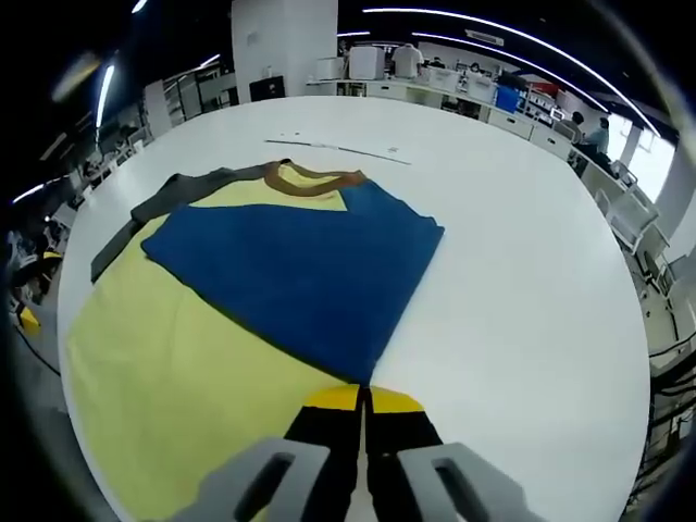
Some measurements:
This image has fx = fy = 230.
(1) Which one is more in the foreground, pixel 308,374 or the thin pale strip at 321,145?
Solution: pixel 308,374
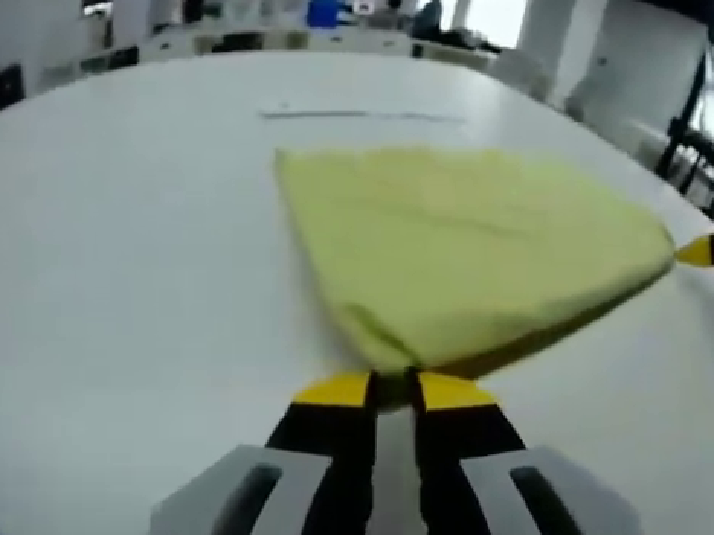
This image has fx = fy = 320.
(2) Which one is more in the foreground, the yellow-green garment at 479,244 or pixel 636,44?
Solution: the yellow-green garment at 479,244
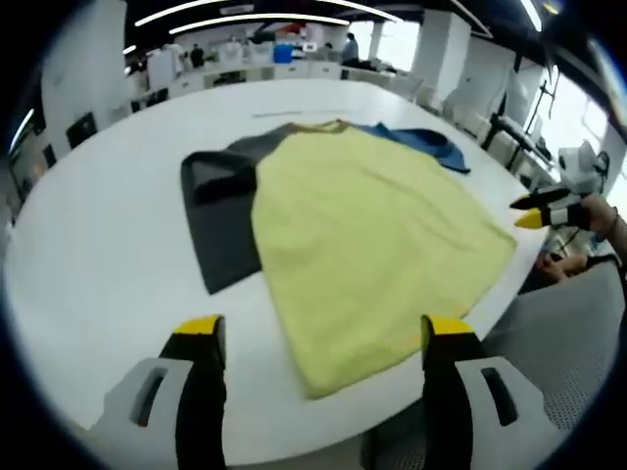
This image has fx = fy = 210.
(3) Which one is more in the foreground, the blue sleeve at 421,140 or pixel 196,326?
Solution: pixel 196,326
